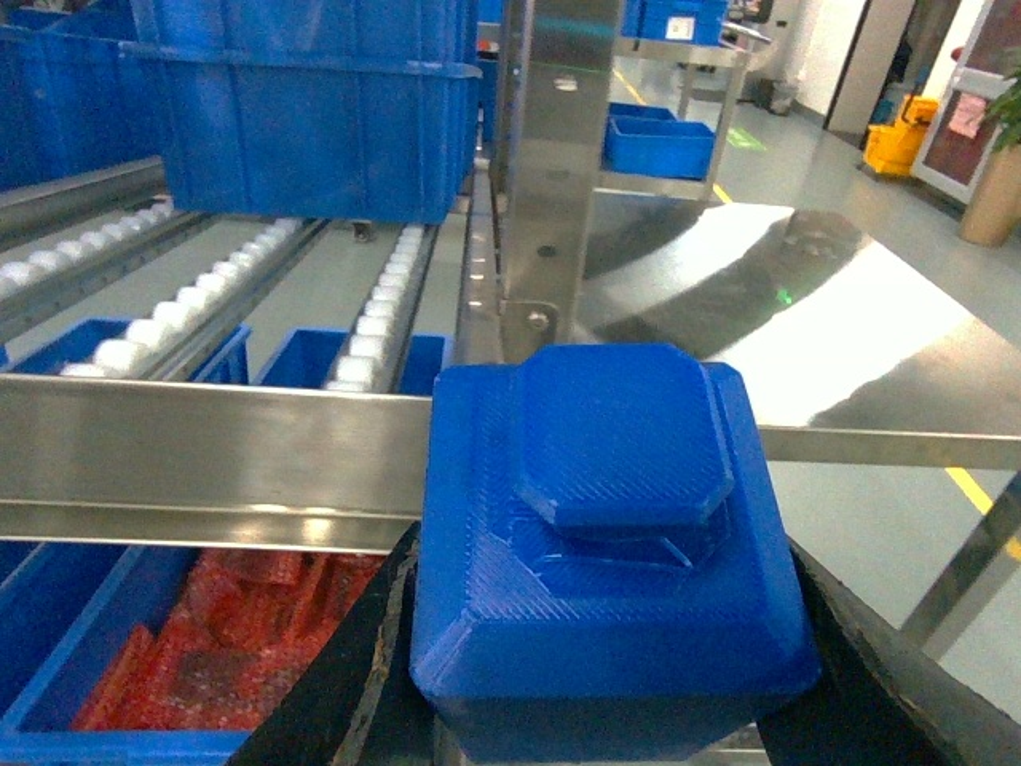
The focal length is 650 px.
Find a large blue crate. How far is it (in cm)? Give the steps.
Pixel: (275, 134)
Edges: (294, 214), (302, 55)
Size in pixels = √((302 − 294)² + (214 − 55)²) = 159 px
Actual size ≈ 16.4 cm
Depth = focal length × actual size ÷ size in pixels = 650 × 16.4 ÷ 159 = 67.0 cm
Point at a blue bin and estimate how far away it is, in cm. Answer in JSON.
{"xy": [299, 366], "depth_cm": 136.5}
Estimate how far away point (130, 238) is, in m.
0.64
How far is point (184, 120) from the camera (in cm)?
68.1
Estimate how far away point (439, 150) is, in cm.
69.8
